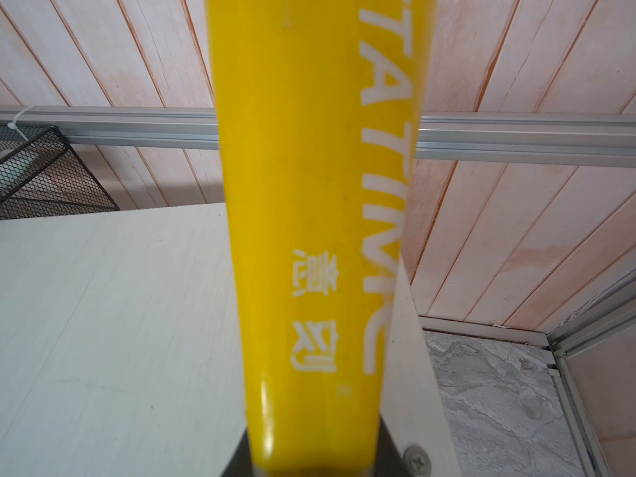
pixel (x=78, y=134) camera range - 0.308m.
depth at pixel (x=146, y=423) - 0.142m.
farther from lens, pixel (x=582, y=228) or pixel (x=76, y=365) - Pixel (x=582, y=228).
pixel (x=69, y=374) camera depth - 0.160m.
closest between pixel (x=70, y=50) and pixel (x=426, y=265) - Pixel (x=70, y=50).
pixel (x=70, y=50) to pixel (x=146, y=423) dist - 0.372m.
